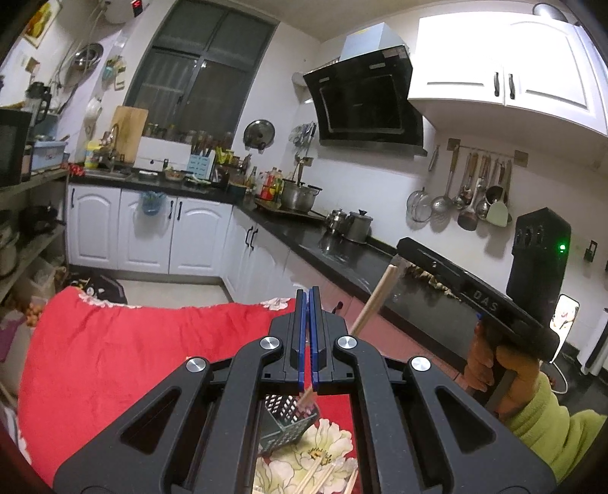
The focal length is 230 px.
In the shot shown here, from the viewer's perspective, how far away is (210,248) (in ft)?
5.411

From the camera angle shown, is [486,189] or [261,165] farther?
[261,165]

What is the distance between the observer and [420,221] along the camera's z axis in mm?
1076

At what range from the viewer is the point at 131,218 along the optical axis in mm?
1244

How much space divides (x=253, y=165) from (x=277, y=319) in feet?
7.195

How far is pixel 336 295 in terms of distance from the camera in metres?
0.745

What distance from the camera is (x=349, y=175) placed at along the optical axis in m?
1.517

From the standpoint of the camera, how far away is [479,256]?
0.817 m

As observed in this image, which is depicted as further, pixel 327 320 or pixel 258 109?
pixel 258 109

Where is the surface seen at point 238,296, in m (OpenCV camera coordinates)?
(-0.417, 0.349, 1.441)

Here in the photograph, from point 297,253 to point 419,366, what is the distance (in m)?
0.849

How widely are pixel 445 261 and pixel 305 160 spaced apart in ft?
6.297

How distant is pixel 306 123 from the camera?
2019mm

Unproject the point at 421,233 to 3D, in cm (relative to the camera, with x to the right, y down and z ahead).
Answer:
(59.5, -4.4, 107.2)

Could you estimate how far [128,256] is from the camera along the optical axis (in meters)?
1.317

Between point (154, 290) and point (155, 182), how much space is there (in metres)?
0.756

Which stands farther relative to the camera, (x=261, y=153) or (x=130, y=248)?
(x=261, y=153)
